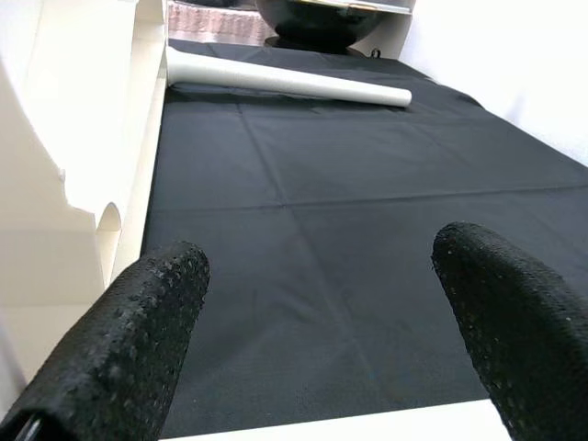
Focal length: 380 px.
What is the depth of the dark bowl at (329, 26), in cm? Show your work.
Real size: about 27.9 cm
Edge pixels: (263, 17), (370, 32)
Size in pixels = sqrt((370 - 263)^2 + (32 - 17)^2) = 108 px
Distance from the camera = focal length * real size / size in pixels = 380 * 27.9 / 108 = 98.2 cm
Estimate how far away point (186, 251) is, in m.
0.09
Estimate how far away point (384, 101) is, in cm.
61.6
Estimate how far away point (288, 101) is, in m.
0.56
